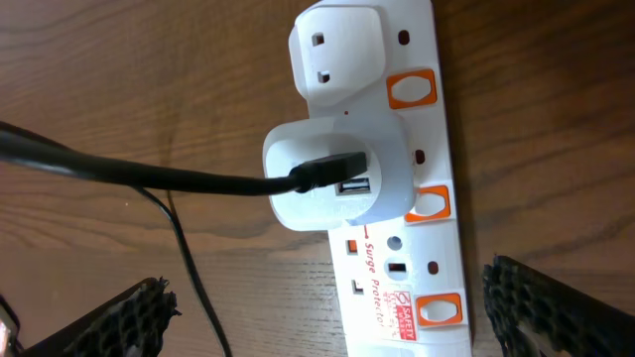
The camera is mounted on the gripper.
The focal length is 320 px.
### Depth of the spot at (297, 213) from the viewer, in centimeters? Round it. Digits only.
14

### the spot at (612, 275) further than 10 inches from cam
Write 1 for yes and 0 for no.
0

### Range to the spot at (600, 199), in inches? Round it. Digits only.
6

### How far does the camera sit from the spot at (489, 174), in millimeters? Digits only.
158

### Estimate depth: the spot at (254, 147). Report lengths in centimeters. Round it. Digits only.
21

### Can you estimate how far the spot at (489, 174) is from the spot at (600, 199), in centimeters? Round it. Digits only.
5

